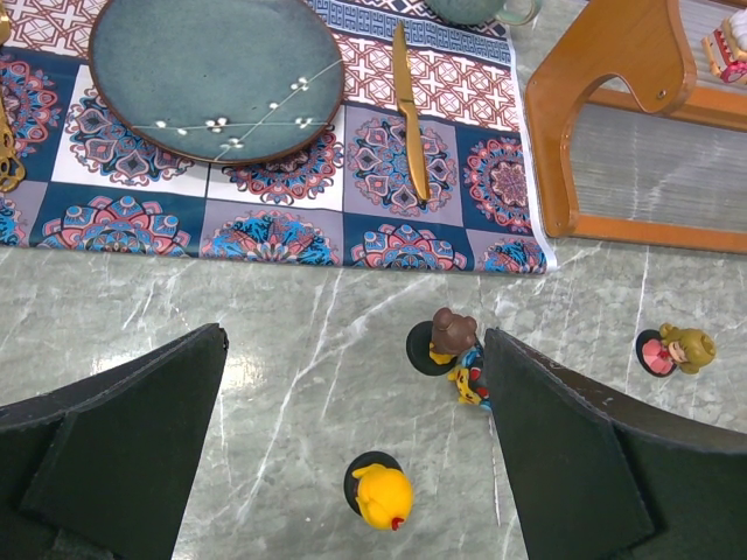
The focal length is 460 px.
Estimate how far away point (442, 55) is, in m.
0.495
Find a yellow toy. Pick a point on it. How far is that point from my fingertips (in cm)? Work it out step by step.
Where the fingertips would meet: at (353, 337), depth ≈ 14.9 cm
Yellow toy: at (377, 487), depth ≈ 29.4 cm
Ahead = object depth − fingertip depth = 29.4 − 14.9 = 14.5 cm
Right of the fingertips ≈ 1.0 cm
Down from the fingertips ≈ 11.4 cm
Straight-line distance = √(ahead² + right² + down²) = √(14.5² + 1.0² + 11.4²) = 18.5 cm
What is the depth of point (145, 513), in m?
0.097
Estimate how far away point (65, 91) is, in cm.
37.9
